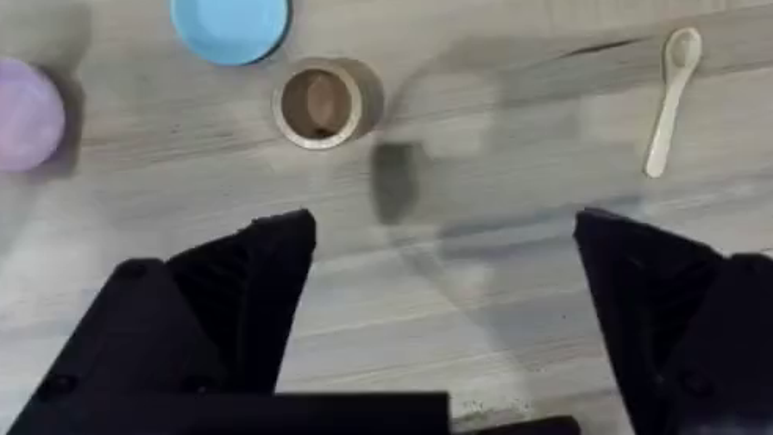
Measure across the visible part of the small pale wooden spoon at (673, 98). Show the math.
True span ≈ 10.7 cm
Opposite edges: (661, 173), (686, 27)
Span in pixels = √((686 − 661)² + (173 − 27)²) = 148 px
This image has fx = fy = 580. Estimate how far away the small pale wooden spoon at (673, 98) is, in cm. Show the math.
Distance from the camera = focal length × true span / span in pixels = 580 × 10.7 / 148 = 41.9 cm
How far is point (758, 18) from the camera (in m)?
0.422
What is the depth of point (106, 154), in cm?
41.5
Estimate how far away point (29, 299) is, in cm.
42.5
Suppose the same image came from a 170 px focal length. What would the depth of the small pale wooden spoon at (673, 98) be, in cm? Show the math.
Distance from the camera = focal length × true span / span in pixels = 170 × 10.7 / 148 = 12.3 cm
